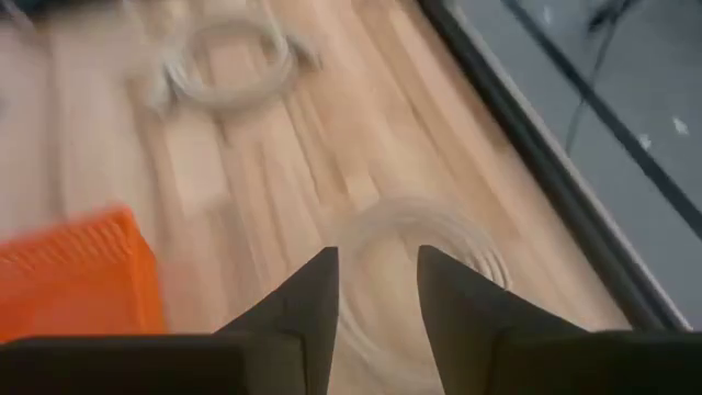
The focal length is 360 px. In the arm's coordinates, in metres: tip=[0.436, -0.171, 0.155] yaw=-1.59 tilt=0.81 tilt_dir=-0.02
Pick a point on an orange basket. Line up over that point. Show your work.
Orange basket: at (79, 279)
Spot straight below the gripper: (362, 324)
Offset right in the image ≈ -0.217 m
Offset up in the image ≈ 0.031 m
Image right, in the arm's axes = (cos(yaw), sin(yaw)) = (cos(-1.59), sin(-1.59)) = (-0.019, -1.000)
Image up, in the arm's axes = (-sin(yaw), cos(yaw)) = (1.000, -0.019)
Move = offset right × image right + offset up × image up = -0.217 × (-0.019, -1.000) + 0.031 × (1.000, -0.019) = (0.035, 0.216) m
Goal = tip + move = (0.436, -0.171) + (0.035, 0.216) = (0.471, 0.045) m
Distance to move = √(0.035² + 0.216²) = 0.219 m
Lined up already (within 0.02 m)? 0.219 ≥ 0.02, so no
